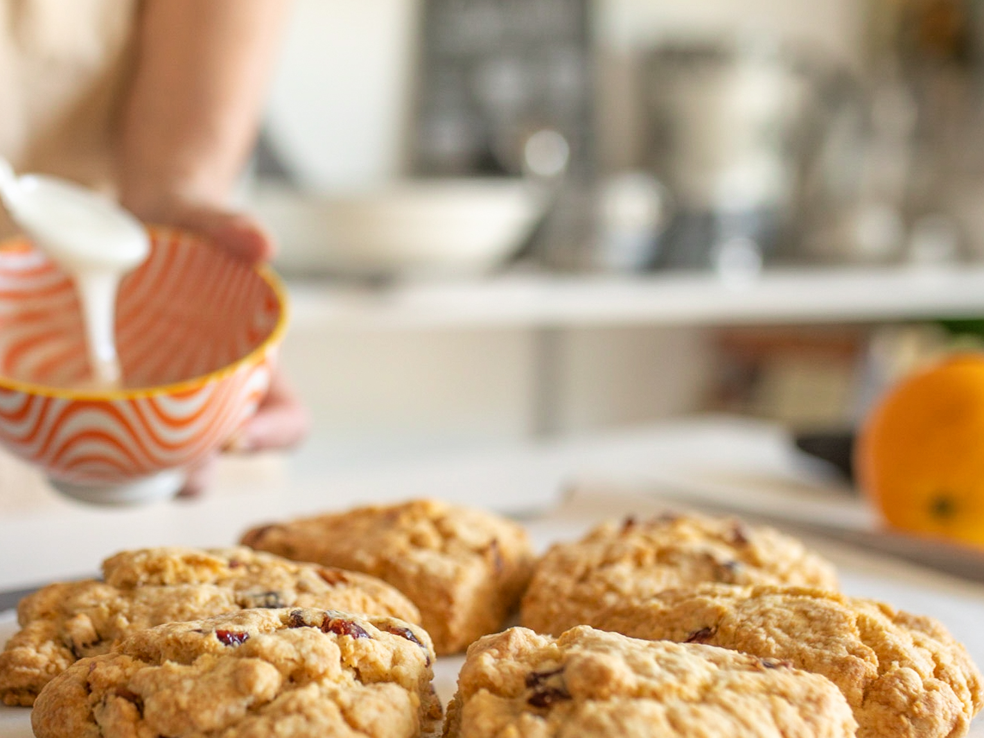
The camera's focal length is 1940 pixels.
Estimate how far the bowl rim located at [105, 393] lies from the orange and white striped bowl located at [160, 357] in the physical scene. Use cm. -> 10.3
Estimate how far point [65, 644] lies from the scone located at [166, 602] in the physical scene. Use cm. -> 3.1
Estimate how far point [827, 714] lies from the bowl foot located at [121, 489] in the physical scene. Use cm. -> 24.8
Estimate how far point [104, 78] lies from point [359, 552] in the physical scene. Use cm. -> 28.2
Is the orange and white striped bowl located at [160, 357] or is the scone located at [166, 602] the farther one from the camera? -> orange and white striped bowl
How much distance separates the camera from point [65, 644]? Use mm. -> 556
